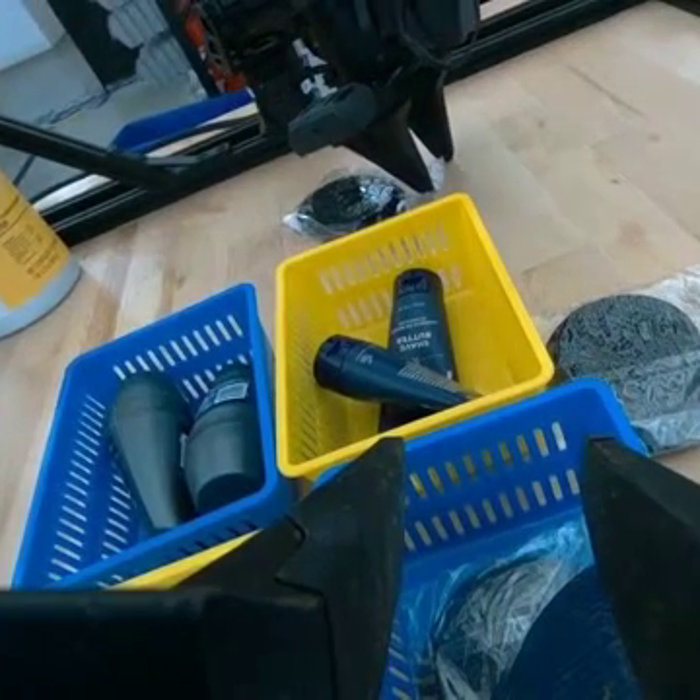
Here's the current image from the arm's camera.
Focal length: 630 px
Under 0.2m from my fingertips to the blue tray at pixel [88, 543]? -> no
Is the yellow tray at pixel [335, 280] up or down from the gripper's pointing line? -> down
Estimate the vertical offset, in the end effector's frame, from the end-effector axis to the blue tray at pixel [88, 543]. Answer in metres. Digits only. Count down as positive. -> 0.123
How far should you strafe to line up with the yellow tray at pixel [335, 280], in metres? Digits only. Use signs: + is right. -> -0.065
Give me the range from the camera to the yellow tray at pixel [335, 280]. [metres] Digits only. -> 0.354
